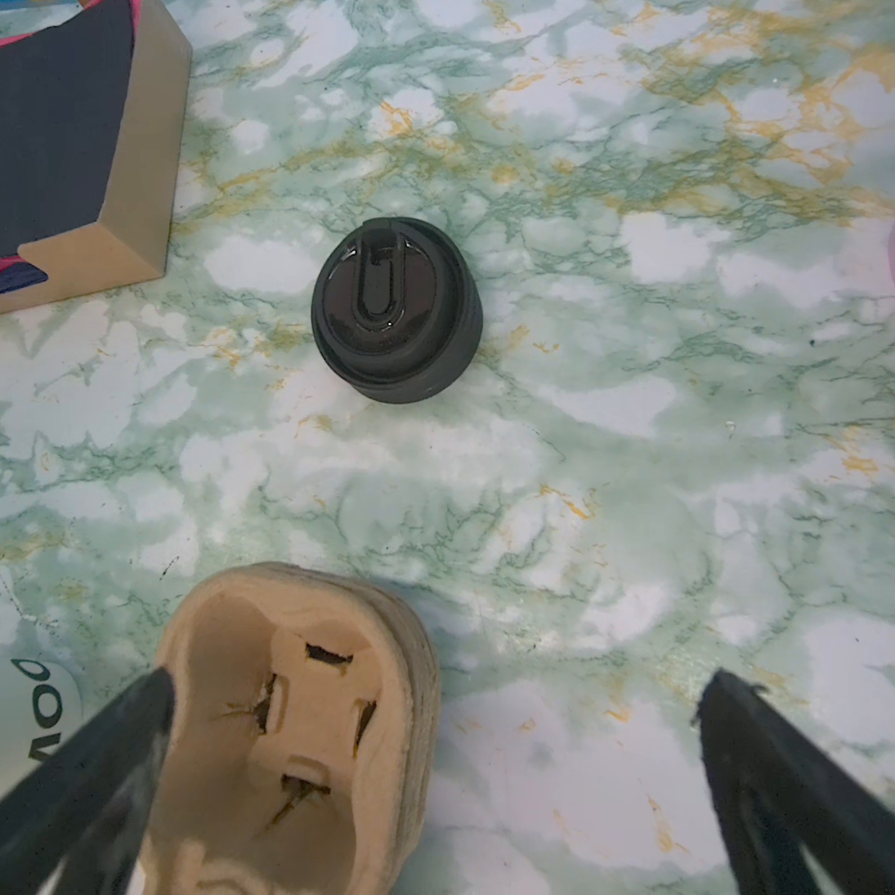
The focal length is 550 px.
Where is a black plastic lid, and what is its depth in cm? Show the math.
Pixel: (396, 300)
Opposite edges: (336, 249), (460, 373)
Span in the image = √((460 − 336)² + (373 − 249)²) = 175 px
Real span ≈ 8.9 cm
Distance from the camera = focal length × real span ÷ span in the image = 550 × 8.9 ÷ 175 = 28.0 cm
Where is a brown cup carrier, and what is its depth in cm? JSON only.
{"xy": [298, 658], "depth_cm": 23.1}
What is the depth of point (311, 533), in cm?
28.5
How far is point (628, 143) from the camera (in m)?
0.324
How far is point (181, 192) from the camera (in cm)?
38.8
